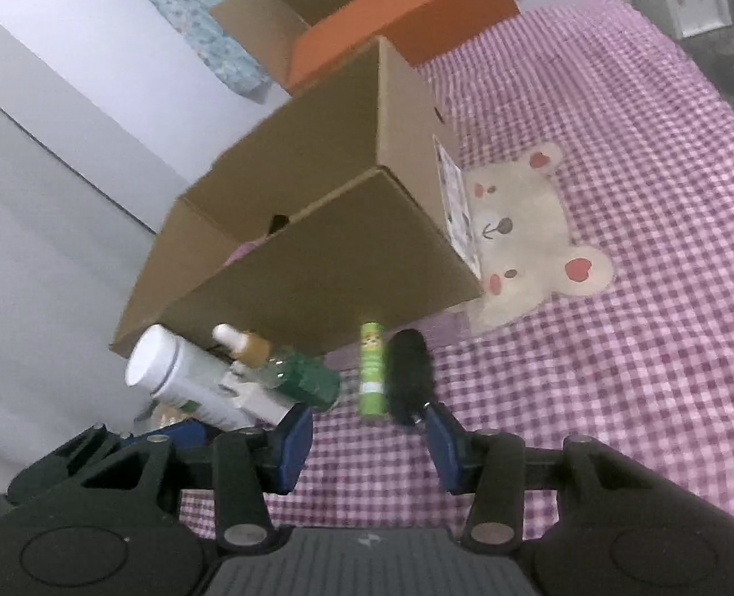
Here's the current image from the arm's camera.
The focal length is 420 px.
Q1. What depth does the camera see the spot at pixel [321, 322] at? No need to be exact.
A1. 27 cm

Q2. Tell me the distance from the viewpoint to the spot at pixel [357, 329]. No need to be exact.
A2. 28 cm

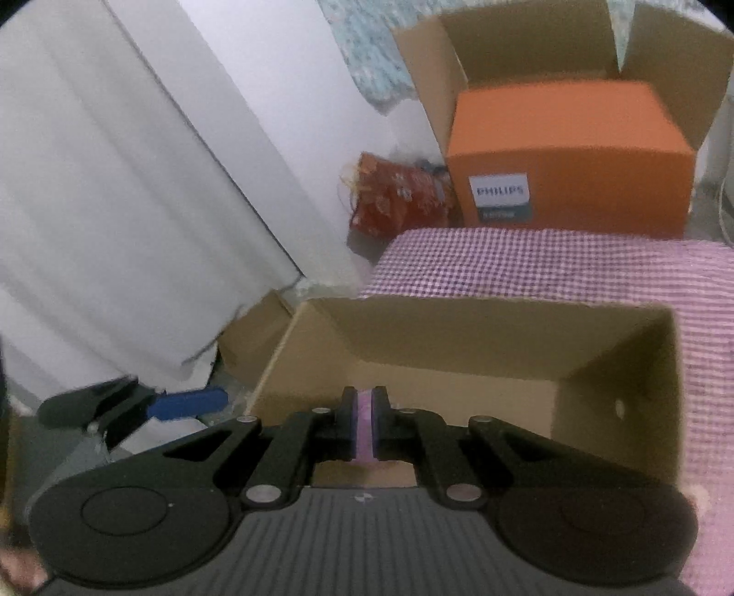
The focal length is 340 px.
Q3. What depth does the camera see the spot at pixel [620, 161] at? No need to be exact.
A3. 35 cm

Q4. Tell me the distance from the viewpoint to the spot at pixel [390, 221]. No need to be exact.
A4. 92 cm

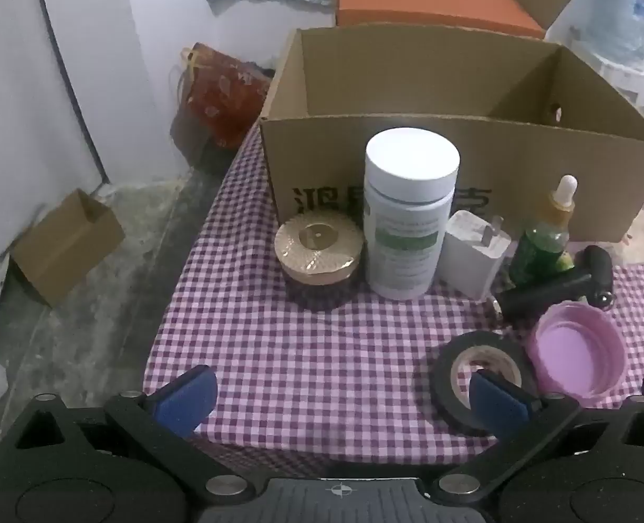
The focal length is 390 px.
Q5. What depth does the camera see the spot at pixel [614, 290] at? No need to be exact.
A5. 25 cm

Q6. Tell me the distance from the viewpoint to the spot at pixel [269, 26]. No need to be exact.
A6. 125 cm

